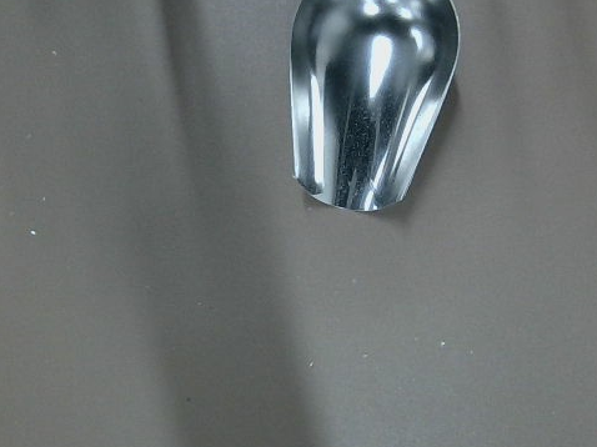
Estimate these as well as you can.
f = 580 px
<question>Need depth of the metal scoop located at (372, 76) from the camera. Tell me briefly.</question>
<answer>The z-distance from the camera to the metal scoop located at (372, 76) is 13.3 inches.</answer>
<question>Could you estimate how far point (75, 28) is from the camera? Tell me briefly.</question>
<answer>Seen from the camera, point (75, 28) lies at a depth of 15.3 inches.</answer>
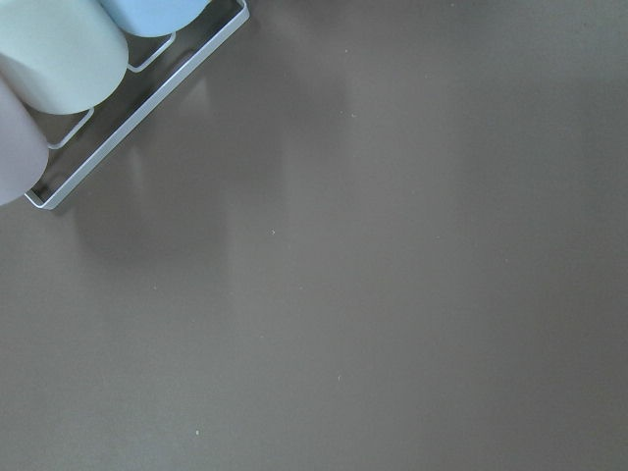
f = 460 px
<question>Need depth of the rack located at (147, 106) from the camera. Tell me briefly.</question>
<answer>The z-distance from the camera to the rack located at (147, 106) is 14.2 inches.</answer>
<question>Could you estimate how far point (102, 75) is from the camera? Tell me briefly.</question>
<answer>Seen from the camera, point (102, 75) lies at a depth of 10.8 inches.</answer>
